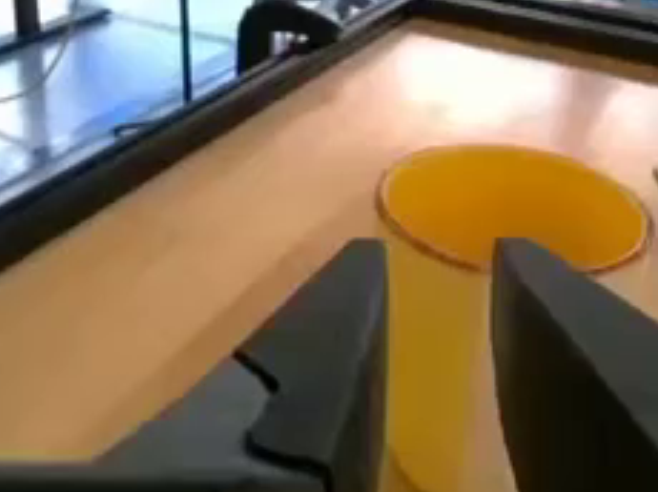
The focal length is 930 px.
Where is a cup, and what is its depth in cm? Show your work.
Location: (470, 195)
Endpoints: (394, 454), (543, 152)
Apparent size = √((543 − 394)² + (454 − 152)²) = 337 px
True size ≈ 11.4 cm
Distance from the camera = focal length × true size ÷ apparent size = 930 × 11.4 ÷ 337 = 31.5 cm
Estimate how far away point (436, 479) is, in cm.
30.2
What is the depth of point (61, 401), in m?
0.339
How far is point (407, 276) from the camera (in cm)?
26.9
